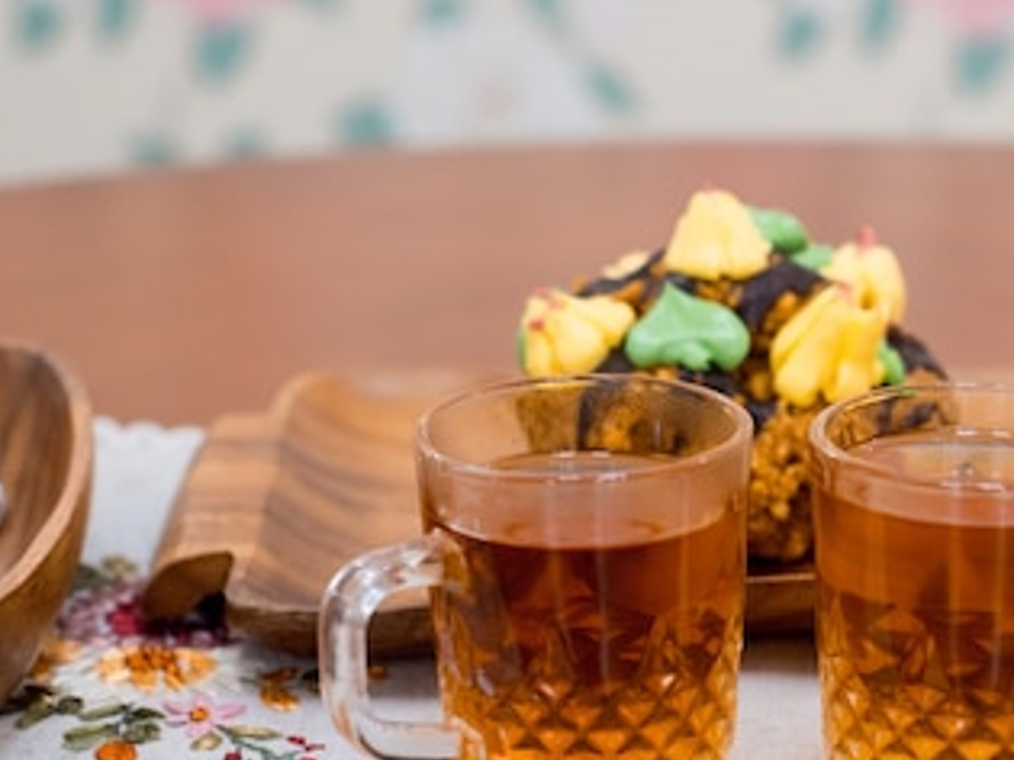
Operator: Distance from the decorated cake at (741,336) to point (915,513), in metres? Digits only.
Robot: 0.124
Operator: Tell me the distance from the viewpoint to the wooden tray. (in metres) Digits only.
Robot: 0.927
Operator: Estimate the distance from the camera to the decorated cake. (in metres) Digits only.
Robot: 0.862
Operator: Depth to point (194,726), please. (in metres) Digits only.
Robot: 0.810
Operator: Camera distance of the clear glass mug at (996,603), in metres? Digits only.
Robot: 0.754
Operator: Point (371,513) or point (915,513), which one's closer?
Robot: point (915,513)
